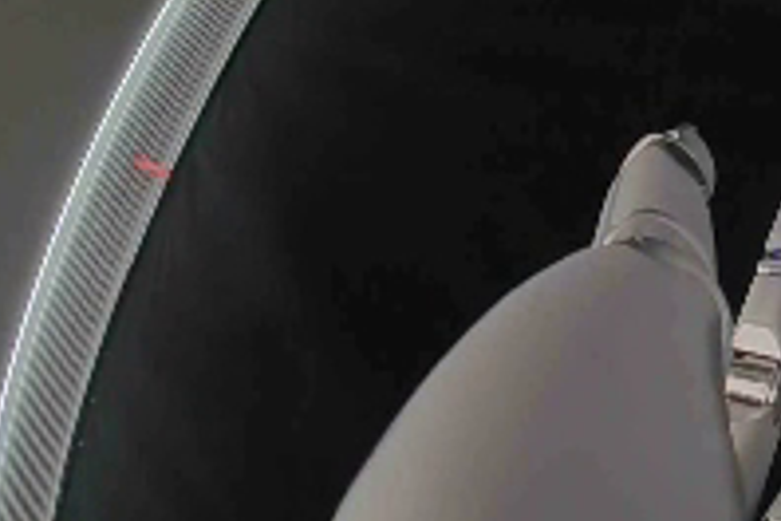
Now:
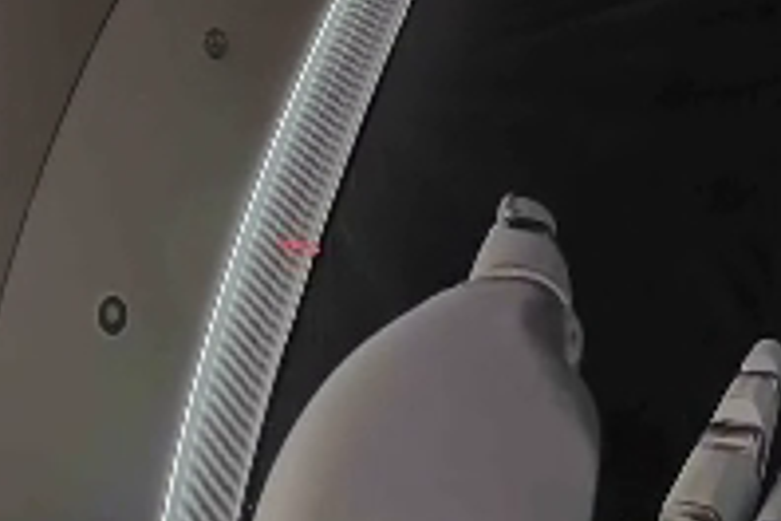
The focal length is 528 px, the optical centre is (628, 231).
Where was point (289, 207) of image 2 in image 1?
[149, 122]
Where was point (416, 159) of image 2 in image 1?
[284, 95]
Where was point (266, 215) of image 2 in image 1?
[124, 126]
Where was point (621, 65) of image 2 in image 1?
[500, 37]
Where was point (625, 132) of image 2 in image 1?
[494, 104]
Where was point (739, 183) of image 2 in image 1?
[598, 172]
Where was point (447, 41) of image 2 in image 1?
out of view
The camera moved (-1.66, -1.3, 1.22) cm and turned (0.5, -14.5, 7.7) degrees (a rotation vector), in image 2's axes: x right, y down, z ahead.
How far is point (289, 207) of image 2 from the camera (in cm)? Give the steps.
Match in image 1: (149, 122)
Lens distortion: too large to triangulate
Depth ≈ 129.1 cm
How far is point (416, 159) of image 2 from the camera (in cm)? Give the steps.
Match in image 1: (284, 95)
Lens distortion: too large to triangulate
Depth ≈ 119.2 cm
